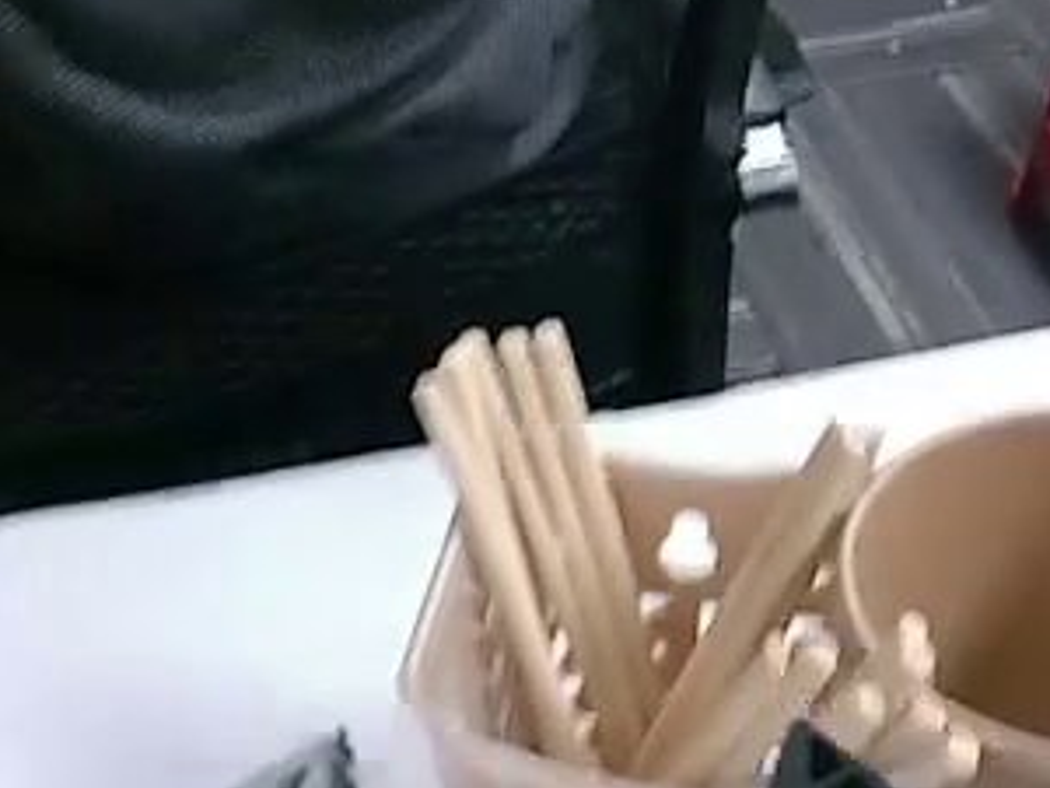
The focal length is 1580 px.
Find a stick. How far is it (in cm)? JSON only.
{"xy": [813, 499], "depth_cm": 26.7}
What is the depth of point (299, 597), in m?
0.488
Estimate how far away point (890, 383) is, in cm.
53.3
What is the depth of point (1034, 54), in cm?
201.8
